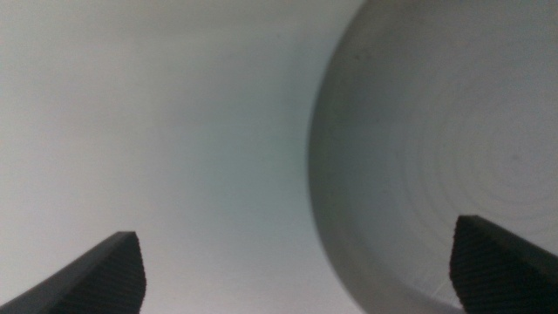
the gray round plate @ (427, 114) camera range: 16 centimeters
